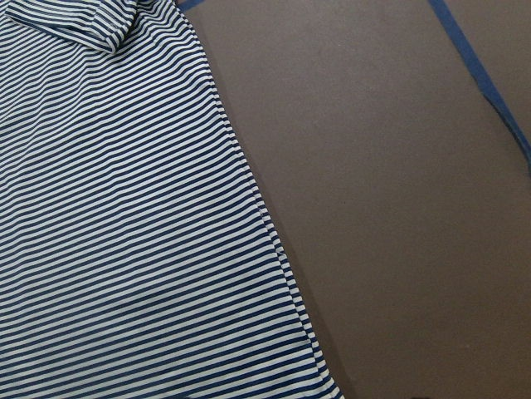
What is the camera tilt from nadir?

18°.

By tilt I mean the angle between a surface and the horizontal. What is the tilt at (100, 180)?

2°.

